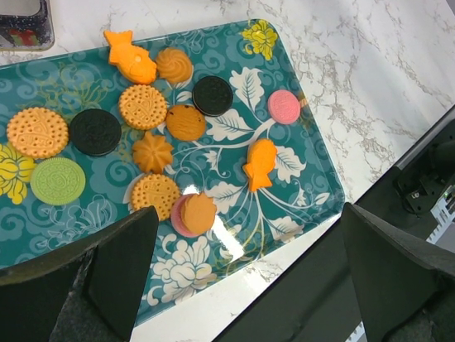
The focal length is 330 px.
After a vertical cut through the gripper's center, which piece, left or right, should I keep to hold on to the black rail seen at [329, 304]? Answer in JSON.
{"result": "right"}

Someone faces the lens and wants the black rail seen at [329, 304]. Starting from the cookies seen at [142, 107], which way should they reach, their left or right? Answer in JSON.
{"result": "left"}

